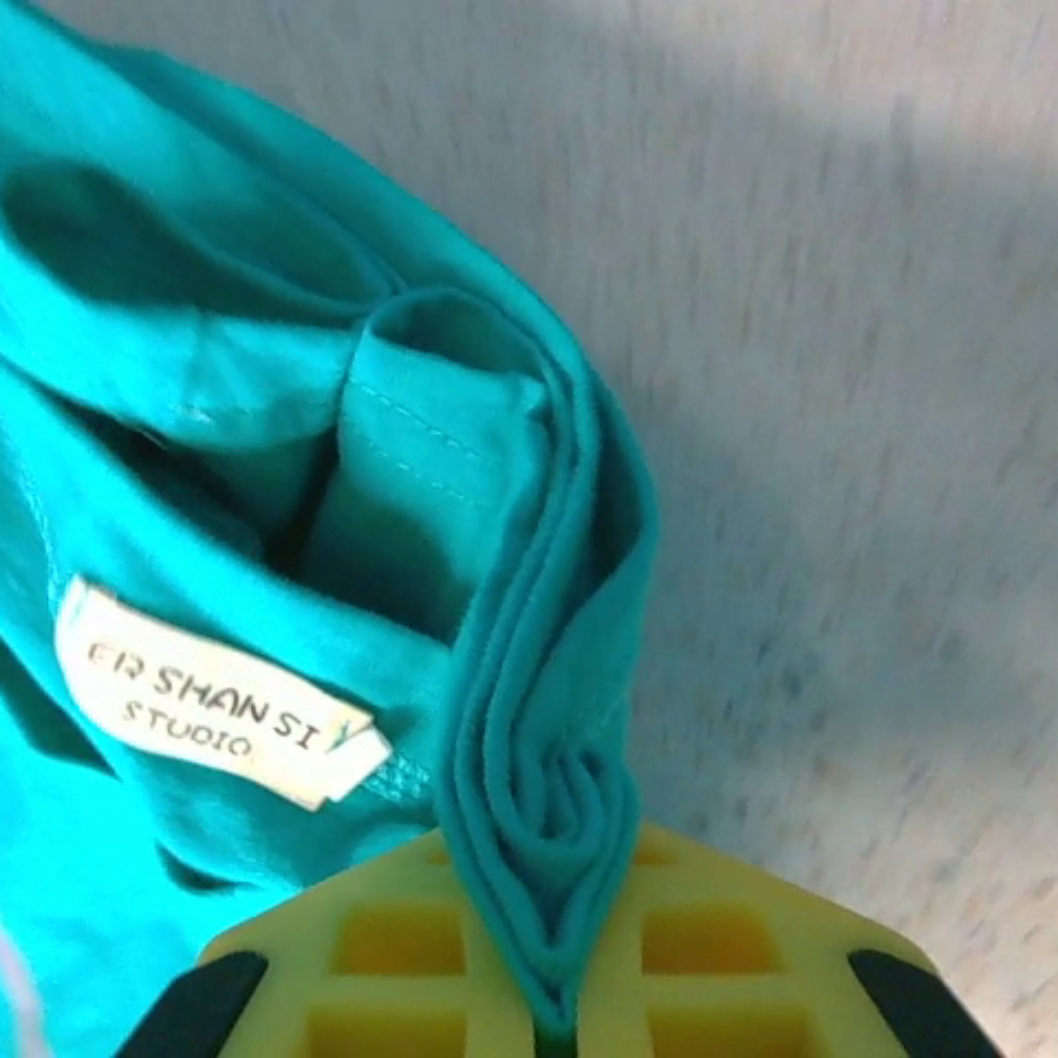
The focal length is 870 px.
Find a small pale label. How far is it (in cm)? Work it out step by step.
Pixel: (181, 695)
Endpoints: (55, 639), (365, 777)
Size in the image = √((365 − 55)² + (777 − 639)²) = 339 px
Physical size ≈ 4.1 cm
Distance = focal length × physical size ÷ size in the image = 870 × 4.1 ÷ 339 = 10.5 cm
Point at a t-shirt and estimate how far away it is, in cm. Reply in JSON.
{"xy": [245, 508], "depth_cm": 11.1}
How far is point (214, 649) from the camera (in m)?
0.102
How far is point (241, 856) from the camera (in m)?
0.111
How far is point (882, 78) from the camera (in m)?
0.157
